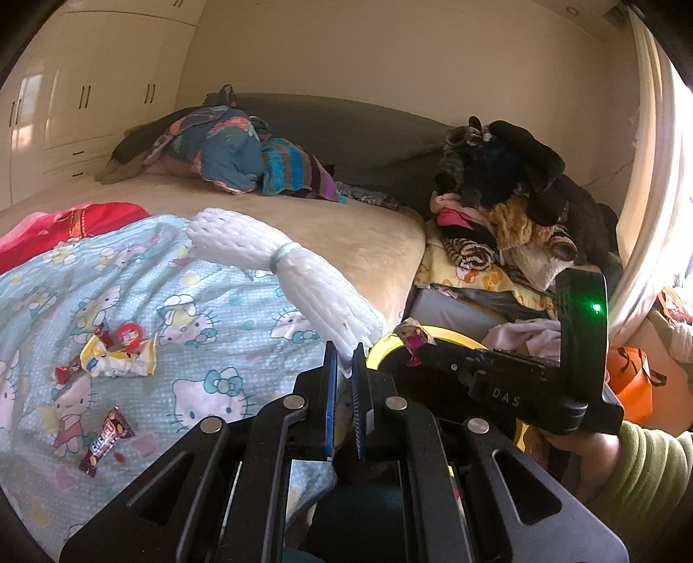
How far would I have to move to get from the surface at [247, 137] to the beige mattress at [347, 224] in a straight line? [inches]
23.2 inches
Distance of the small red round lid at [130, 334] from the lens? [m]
0.225 meters
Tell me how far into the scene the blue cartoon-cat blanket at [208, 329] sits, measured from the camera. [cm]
33.2 centimeters
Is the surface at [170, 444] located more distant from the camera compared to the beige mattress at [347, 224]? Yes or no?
no
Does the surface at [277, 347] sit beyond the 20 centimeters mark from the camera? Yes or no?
yes
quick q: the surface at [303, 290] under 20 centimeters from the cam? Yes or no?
yes
